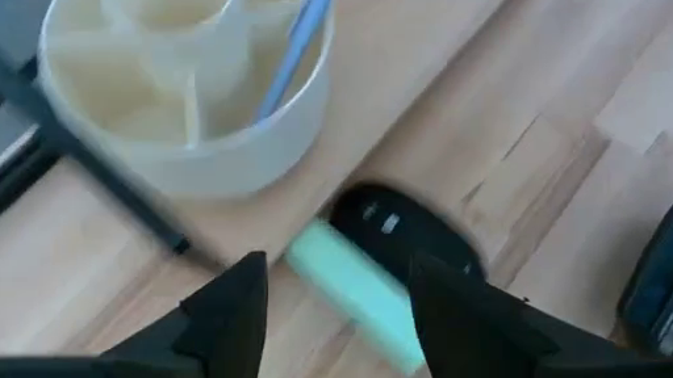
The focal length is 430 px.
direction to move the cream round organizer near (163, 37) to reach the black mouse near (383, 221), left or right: right
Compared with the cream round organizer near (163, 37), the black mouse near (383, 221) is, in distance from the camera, farther.
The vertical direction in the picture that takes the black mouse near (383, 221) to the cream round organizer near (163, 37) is up.
